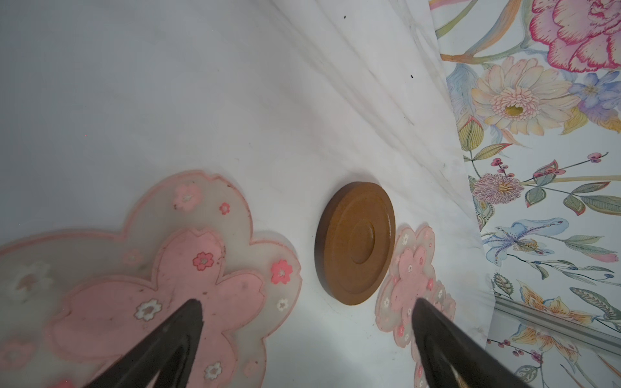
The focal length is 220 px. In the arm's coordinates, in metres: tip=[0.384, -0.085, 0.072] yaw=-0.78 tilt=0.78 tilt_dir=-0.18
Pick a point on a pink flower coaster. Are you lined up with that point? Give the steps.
Pink flower coaster: at (161, 285)
Where the gripper would land, going straight down: (243, 267)
Gap right in the picture ≈ -0.046 m
Gap up in the picture ≈ 0.002 m
Picture right, in the arm's axes = (cos(yaw), sin(yaw)) = (cos(-0.78), sin(-0.78)) = (0.711, -0.703)
Picture up, in the arm's axes = (-sin(yaw), cos(yaw)) = (0.703, 0.711)
Move = gap right · picture right + gap up · picture up = -0.046 · (0.711, -0.703) + 0.002 · (0.703, 0.711) = (-0.031, 0.034) m
Goal = tip + move = (0.384, -0.085) + (-0.031, 0.034) = (0.353, -0.051) m
Length of the move = √((-0.031)² + 0.034²) = 0.046 m
Lined up (within 0.02 m)? 0.046 ≥ 0.02, so no
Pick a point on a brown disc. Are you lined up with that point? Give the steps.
Brown disc: at (355, 243)
Where the gripper would land, going straight down: (243, 267)
Gap right in the picture ≈ 0.105 m
Gap up in the picture ≈ -0.003 m
Picture right, in the arm's axes = (cos(yaw), sin(yaw)) = (cos(-0.78), sin(-0.78)) = (0.711, -0.703)
Picture up, in the arm's axes = (-sin(yaw), cos(yaw)) = (0.703, 0.711)
Move = gap right · picture right + gap up · picture up = 0.105 · (0.711, -0.703) + (-0.003) · (0.703, 0.711) = (0.073, -0.076) m
Goal = tip + move = (0.384, -0.085) + (0.073, -0.076) = (0.457, -0.161) m
Length of the move = √(0.073² + (-0.076)²) = 0.105 m
Lined up (within 0.02 m)? 0.105 ≥ 0.02, so no
